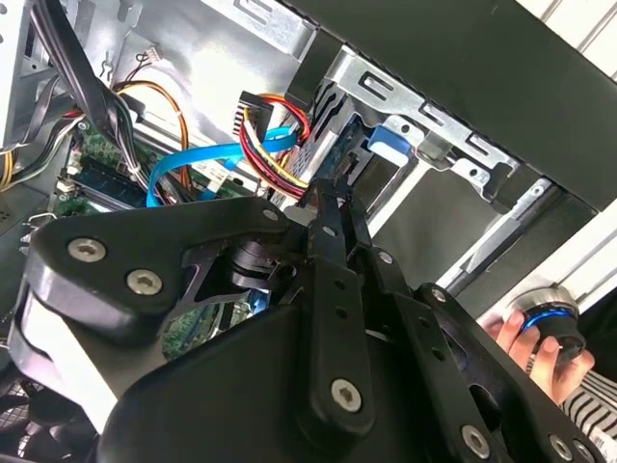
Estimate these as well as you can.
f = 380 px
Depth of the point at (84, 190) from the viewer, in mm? 301
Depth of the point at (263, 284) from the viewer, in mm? 108
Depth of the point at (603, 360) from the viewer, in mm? 668
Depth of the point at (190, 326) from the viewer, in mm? 409
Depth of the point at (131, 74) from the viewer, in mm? 277
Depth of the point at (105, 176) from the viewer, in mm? 306
